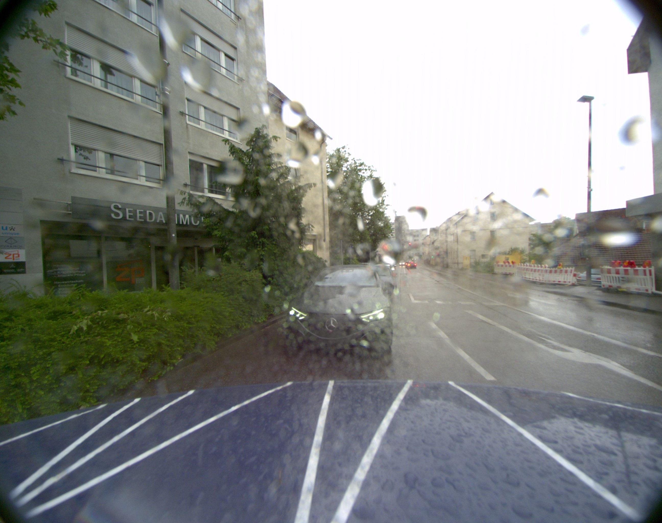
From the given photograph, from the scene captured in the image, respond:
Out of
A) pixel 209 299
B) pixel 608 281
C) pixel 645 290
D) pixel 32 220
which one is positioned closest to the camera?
pixel 209 299

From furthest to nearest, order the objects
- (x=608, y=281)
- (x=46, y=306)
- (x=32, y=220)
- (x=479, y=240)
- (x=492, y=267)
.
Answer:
(x=479, y=240) → (x=492, y=267) → (x=608, y=281) → (x=32, y=220) → (x=46, y=306)

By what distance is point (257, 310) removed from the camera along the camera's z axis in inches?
226

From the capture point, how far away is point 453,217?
4062 centimetres

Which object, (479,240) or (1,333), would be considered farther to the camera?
(479,240)

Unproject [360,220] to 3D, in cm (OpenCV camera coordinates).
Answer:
(366, -568, 3035)

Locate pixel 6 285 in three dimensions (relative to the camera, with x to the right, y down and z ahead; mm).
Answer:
(-7919, 527, 5648)

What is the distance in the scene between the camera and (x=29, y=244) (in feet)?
19.6

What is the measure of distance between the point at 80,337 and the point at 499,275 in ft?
90.8

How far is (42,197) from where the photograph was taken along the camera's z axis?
241 inches

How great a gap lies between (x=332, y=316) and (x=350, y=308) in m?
0.35

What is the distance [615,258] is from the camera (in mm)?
23334

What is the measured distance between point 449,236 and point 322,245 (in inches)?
1431

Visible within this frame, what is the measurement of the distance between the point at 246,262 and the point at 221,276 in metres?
1.01

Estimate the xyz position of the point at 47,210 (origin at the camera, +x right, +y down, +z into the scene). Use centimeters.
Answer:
(-755, -143, 616)

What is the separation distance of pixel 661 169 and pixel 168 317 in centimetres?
1655

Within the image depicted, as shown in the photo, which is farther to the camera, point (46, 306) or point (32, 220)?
point (32, 220)

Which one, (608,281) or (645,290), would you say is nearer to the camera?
(645,290)

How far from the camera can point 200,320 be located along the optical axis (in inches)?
166

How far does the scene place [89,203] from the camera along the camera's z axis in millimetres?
6628

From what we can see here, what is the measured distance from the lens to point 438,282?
59.4 ft

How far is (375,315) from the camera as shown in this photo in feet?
12.6

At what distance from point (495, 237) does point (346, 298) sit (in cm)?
4072
